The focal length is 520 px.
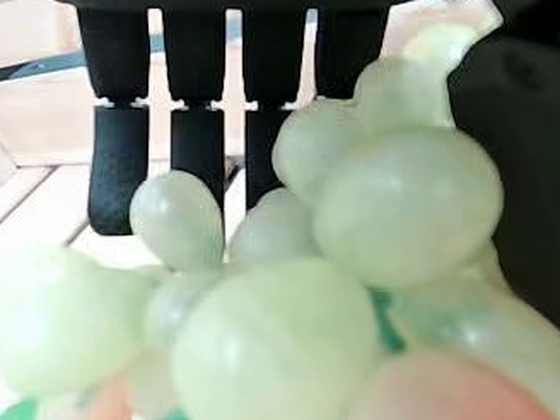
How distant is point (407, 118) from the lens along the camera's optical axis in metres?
0.093

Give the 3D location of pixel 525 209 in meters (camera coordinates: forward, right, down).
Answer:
(0.075, 0.033, 0.000)

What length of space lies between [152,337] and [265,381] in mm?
24

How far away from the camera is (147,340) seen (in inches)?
3.12

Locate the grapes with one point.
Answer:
(303, 325)

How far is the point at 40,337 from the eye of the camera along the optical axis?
73 millimetres

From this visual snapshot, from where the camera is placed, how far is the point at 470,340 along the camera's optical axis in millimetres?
74

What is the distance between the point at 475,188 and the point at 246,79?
6.9 centimetres

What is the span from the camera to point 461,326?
0.074 meters

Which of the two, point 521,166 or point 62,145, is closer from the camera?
point 521,166

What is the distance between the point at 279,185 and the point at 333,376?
5.7cm

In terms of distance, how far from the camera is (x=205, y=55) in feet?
0.386

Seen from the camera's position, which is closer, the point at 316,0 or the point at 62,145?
the point at 316,0

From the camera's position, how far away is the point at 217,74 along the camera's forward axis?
12.3 cm

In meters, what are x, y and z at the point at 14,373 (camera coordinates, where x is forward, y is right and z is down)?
(0.074, -0.039, 0.023)

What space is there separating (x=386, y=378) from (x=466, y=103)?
3.6cm

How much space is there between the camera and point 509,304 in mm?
80

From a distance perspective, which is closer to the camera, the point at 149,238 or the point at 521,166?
the point at 521,166
